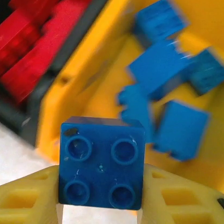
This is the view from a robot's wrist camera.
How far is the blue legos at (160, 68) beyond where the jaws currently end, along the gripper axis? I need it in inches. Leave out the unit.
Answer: 3.5
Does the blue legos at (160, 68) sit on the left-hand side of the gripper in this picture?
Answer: no
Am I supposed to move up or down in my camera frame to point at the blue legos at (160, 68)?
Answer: up
